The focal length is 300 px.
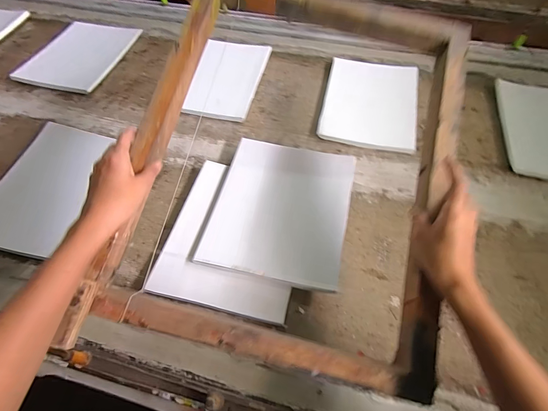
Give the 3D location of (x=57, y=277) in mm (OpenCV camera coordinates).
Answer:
(-194, 64, 266)

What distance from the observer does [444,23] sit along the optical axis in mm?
439

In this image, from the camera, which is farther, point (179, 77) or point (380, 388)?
point (179, 77)

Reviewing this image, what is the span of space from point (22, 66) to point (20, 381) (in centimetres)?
82.4

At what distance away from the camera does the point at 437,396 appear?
1.311 ft

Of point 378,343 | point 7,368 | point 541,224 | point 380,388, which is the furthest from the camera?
point 541,224

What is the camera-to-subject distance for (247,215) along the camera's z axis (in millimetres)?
518

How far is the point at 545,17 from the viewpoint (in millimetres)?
961

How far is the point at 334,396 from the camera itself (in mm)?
399

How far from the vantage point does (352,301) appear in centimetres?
46.3

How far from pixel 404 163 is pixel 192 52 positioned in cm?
43.3

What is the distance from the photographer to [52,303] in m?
0.265

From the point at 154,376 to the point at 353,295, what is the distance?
30.3 centimetres

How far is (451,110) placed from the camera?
1.334ft

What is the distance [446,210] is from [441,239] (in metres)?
0.033

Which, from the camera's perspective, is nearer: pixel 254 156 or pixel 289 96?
pixel 254 156

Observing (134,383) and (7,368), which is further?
(134,383)

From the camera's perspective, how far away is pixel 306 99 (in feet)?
2.304

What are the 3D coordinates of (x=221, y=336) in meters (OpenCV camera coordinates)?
(-0.056, 0.139, 0.317)

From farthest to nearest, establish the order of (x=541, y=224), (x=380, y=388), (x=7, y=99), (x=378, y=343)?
1. (x=7, y=99)
2. (x=541, y=224)
3. (x=378, y=343)
4. (x=380, y=388)

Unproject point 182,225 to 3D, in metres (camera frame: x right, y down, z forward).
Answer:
(-0.158, 0.034, 0.514)

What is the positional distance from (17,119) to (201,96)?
0.425 meters

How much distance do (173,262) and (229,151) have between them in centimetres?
26.7
